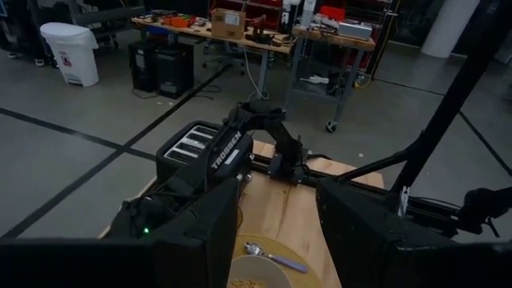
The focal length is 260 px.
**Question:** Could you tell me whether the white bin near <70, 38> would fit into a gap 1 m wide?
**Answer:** Yes.

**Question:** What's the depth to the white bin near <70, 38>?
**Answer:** About 2.53 m.

